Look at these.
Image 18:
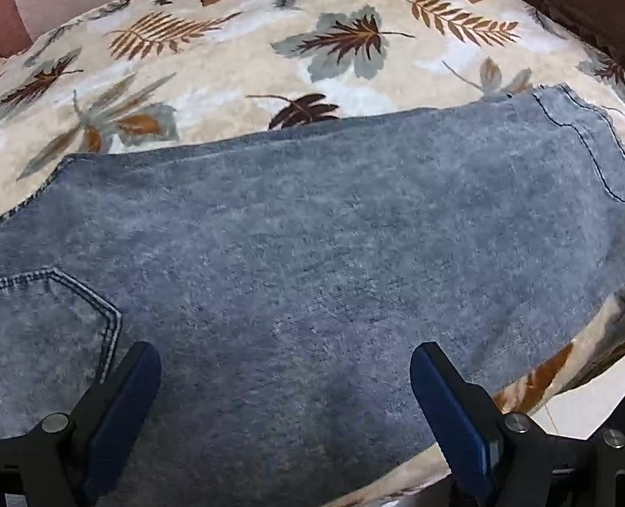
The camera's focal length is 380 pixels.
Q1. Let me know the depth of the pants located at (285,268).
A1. 19.1cm

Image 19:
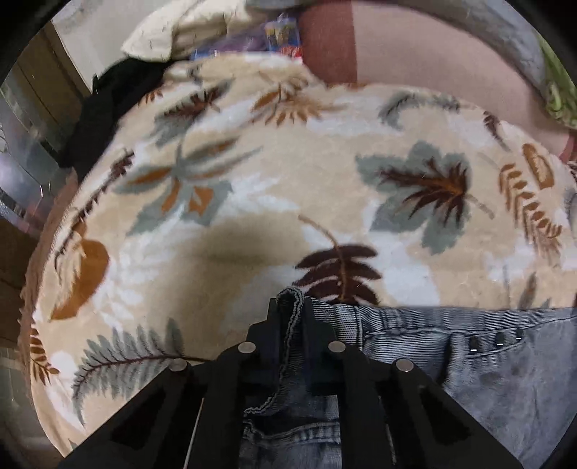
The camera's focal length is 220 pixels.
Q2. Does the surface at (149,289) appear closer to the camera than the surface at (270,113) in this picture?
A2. yes

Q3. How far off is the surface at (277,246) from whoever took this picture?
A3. 16.6cm

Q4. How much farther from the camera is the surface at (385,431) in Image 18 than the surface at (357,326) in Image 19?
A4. 2.4cm

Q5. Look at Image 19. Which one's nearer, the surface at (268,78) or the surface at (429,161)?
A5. the surface at (429,161)

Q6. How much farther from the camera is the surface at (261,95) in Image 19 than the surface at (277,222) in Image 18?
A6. 3.8cm

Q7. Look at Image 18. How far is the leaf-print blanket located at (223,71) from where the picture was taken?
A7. 32.1cm

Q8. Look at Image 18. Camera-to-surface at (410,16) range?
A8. 38.3cm

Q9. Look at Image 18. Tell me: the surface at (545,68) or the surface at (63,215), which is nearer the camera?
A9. the surface at (63,215)

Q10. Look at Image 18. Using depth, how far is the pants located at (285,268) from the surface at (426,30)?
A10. 35.2cm

